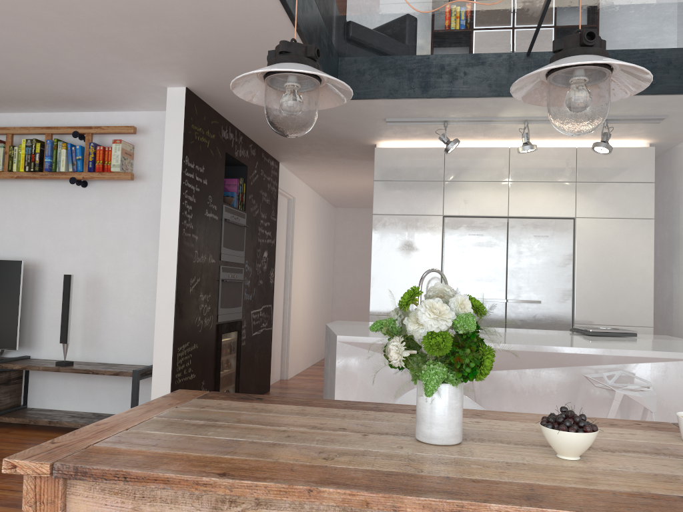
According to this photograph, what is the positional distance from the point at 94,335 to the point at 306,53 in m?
3.69

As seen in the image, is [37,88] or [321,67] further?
[37,88]

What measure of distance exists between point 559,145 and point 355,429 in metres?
4.30

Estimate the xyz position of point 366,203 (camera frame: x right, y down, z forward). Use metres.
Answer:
(0.40, -0.84, 9.52)

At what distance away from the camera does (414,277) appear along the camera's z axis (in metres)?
5.30

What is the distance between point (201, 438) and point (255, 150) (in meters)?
4.39

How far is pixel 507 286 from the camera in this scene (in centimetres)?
518

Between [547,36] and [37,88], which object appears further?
[37,88]

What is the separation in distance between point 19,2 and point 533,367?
130 inches

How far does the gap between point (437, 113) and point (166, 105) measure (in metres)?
2.00

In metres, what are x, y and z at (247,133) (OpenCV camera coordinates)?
(-0.85, -1.11, 5.34)

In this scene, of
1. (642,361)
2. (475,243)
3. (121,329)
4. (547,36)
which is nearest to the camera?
(642,361)

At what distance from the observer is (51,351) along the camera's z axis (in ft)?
15.6

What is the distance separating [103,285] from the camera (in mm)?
4722

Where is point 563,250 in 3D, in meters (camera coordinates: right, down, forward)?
(1.92, -0.05, 5.12)

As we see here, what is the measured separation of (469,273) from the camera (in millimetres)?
5231

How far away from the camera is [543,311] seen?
201 inches

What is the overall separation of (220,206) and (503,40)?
8.11 ft

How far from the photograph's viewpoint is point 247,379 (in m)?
5.62

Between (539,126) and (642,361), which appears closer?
(642,361)

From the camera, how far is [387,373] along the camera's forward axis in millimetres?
3437

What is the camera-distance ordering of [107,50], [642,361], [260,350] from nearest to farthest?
1. [642,361]
2. [107,50]
3. [260,350]

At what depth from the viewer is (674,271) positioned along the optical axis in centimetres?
520
